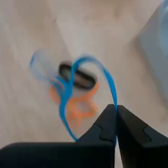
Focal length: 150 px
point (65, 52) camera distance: 24.2 centimetres
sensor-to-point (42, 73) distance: 22.9 centimetres
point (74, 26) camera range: 25.4 centimetres
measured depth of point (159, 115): 24.3 centimetres
